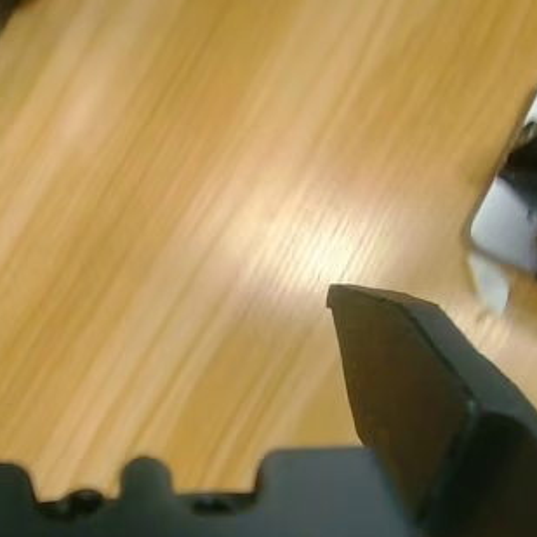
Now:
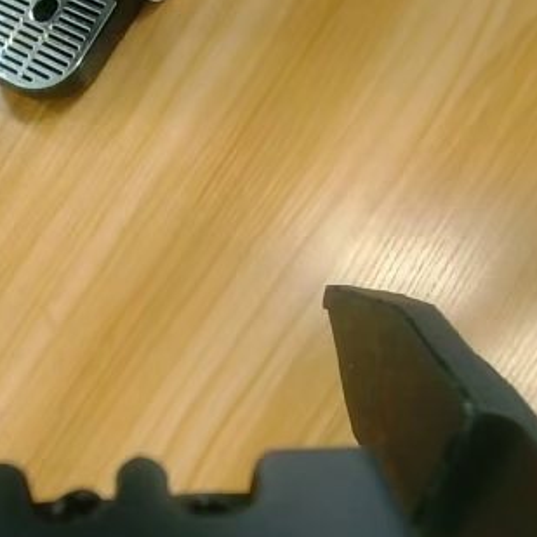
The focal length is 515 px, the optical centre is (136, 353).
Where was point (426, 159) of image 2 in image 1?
[322, 164]
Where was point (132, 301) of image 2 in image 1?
[31, 319]
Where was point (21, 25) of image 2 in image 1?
out of view
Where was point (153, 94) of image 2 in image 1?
[42, 91]
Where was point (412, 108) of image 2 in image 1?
[308, 111]
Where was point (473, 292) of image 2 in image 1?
hidden
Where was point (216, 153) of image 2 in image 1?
[113, 157]
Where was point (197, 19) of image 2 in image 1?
[85, 9]
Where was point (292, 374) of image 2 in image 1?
[201, 389]
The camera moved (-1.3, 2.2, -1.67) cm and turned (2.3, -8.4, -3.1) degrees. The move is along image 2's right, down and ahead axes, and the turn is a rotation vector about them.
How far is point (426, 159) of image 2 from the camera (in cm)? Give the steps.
Match in image 1: (322, 164)
Lens distortion: small
With the camera's turn undone = (322, 164) rotated by (-2.3, 8.4, 3.1) degrees = (420, 188)
Shift in y = 188 - 159 = 29 px
Pixels from centre = 188 - 353 = -165 px
Depth = (focal length · move down - pixels from centre · move ahead) / shift = (515 · 2.2 - (-165) · (-1.67)) / 29 = (1133 - 275.55) / 29 = 857.45 / 29 = 29.6 cm
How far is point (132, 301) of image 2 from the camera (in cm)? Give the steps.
Match in image 1: (31, 319)
Lens distortion: small
With the camera's turn undone = (31, 319) rotated by (-2.3, 8.4, 3.1) degrees = (109, 337)
Shift in y = 337 - 301 = 36 px
Pixels from centre = 337 - 353 = -16 px
Depth = (focal length · move down - pixels from centre · move ahead) / shift = (515 · 2.2 - (-16) · (-1.67)) / 36 = (1133 - 26.72) / 36 = 1106.28 / 36 = 30.7 cm
